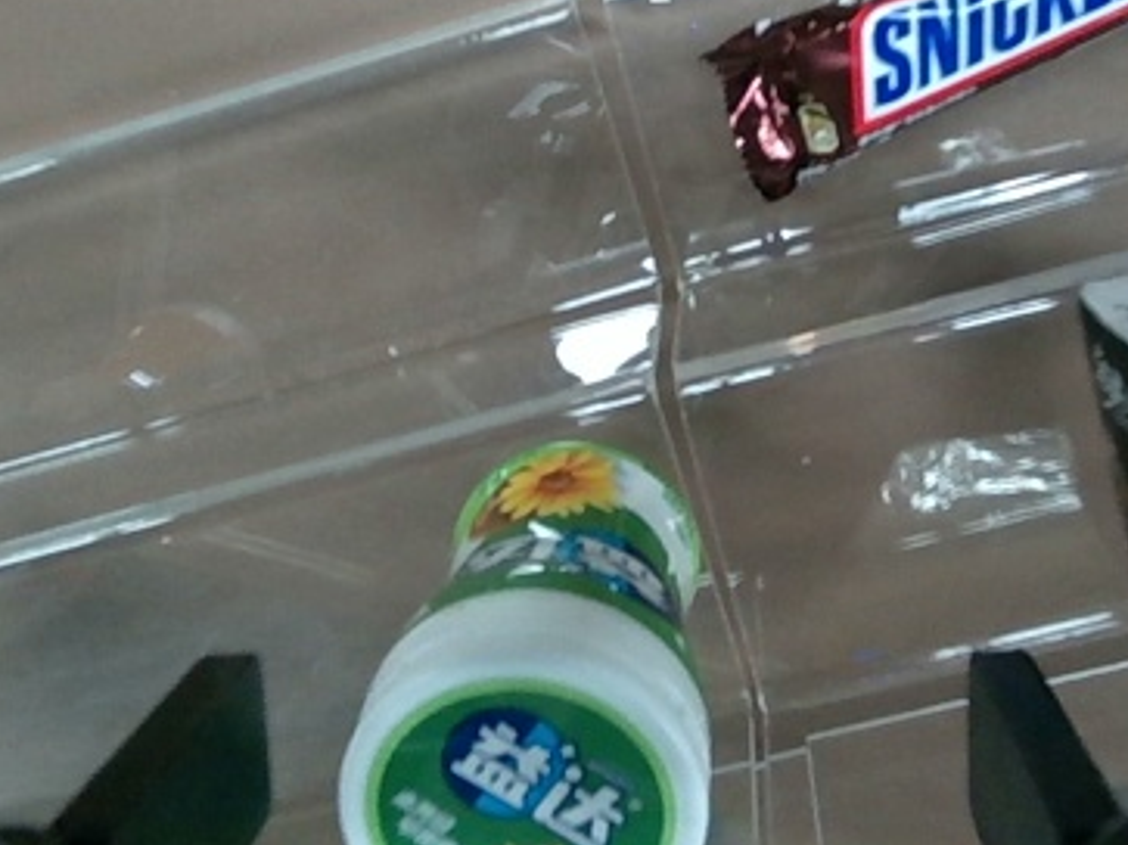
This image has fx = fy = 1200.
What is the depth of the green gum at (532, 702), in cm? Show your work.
Real size ≈ 5.1 cm
Edges: (365, 702), (703, 702)
Apparent size = 703 − 365 = 338 px
Depth = focal length × real size / apparent size = 1200 × 5.1 / 338 = 18.1 cm
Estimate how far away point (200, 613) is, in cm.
35.4
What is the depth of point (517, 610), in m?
0.181
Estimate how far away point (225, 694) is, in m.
0.127
